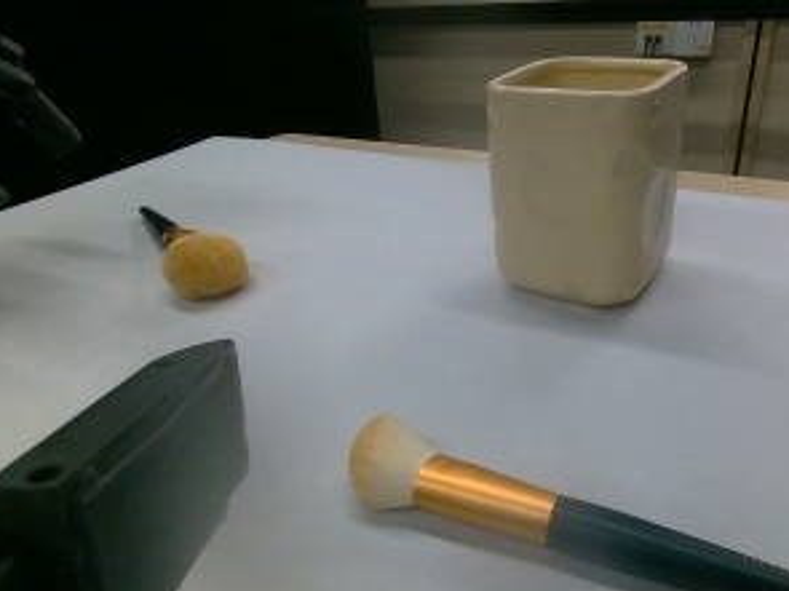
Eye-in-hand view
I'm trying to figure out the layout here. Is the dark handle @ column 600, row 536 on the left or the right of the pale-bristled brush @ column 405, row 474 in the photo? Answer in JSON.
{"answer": "right"}

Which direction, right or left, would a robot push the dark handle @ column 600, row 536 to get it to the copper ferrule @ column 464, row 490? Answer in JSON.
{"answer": "left"}

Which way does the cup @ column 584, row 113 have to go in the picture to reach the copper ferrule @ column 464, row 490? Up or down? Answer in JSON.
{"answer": "down"}

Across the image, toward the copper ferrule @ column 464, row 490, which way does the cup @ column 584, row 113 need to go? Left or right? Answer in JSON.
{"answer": "left"}

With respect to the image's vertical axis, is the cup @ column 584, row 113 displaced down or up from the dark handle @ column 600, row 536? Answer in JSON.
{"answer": "up"}

